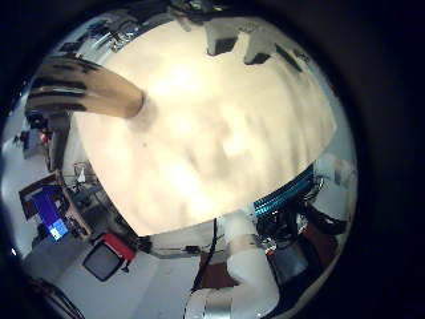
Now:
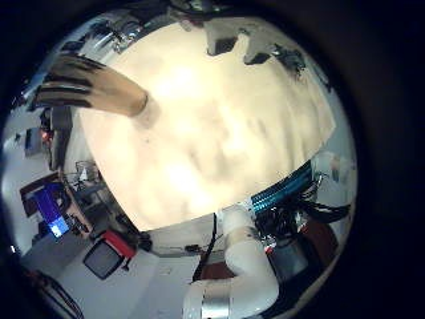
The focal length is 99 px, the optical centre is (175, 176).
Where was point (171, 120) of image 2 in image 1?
[170, 121]
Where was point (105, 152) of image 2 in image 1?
[102, 154]
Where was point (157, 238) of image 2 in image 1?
[156, 239]
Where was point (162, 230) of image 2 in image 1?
[162, 233]
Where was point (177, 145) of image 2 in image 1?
[175, 148]
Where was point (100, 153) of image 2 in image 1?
[97, 155]
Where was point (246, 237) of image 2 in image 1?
[248, 245]
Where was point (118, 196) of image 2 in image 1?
[116, 200]
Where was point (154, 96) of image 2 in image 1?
[152, 96]
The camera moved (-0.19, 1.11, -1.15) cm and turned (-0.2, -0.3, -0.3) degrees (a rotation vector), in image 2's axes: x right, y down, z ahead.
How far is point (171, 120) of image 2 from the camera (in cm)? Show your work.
Same point in image 1: (170, 121)
Lens distortion: too large to triangulate
Estimated depth ~ 24.9 cm
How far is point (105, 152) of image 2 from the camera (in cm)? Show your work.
Same point in image 1: (102, 154)
Lens distortion: too large to triangulate
Estimated depth ~ 35.1 cm
